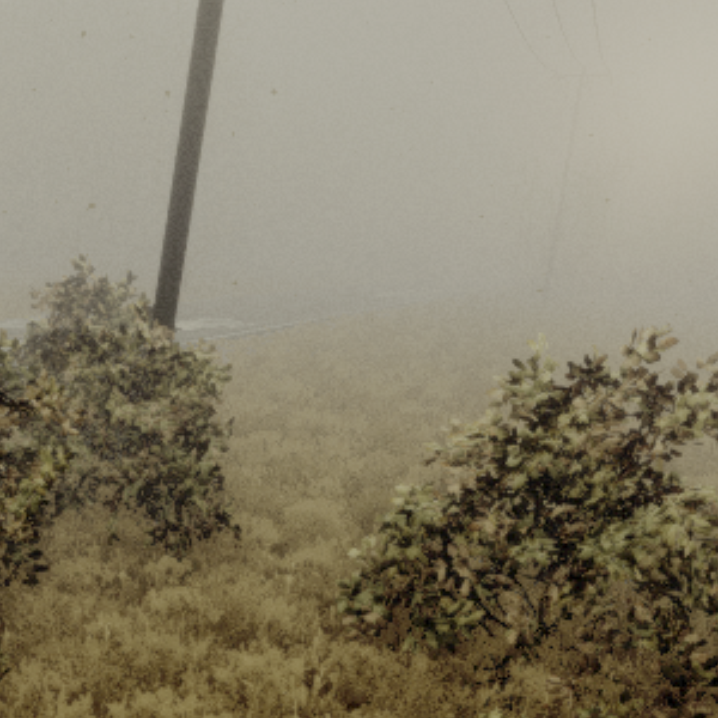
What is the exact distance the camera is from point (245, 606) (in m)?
6.48

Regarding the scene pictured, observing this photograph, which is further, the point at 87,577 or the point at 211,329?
the point at 211,329

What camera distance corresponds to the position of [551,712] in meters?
6.03

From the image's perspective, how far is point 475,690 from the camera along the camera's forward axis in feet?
20.4

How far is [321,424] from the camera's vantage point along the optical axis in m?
14.2

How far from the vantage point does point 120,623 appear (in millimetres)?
6167

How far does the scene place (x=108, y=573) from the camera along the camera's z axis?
700 centimetres

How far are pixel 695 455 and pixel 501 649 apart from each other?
9.16 meters

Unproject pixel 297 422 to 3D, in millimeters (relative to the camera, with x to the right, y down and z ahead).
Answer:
(-1138, 1183, 13631)

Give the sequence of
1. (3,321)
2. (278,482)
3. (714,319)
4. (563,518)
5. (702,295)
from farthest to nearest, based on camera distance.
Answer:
1. (702,295)
2. (714,319)
3. (3,321)
4. (278,482)
5. (563,518)

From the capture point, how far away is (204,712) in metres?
4.86

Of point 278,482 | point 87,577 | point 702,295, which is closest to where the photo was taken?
point 87,577

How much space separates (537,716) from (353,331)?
22220 mm

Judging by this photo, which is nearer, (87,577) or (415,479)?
(87,577)

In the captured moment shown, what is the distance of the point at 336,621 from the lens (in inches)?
271

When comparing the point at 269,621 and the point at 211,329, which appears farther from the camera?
the point at 211,329

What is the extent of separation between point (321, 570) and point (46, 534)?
306 centimetres

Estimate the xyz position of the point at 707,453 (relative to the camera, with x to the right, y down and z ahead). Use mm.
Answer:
(5857, 1750, 13992)

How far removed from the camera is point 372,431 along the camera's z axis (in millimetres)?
13232
